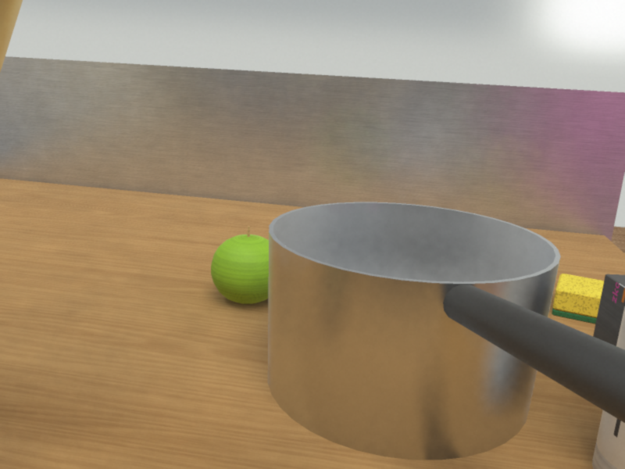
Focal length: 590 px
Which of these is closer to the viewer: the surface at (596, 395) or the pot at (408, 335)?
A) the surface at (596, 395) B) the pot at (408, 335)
A
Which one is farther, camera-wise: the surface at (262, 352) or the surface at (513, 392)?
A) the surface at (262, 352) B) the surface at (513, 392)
A
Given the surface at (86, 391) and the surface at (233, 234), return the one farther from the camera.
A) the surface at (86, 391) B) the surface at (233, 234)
B
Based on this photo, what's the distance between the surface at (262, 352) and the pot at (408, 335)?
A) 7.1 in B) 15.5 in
A
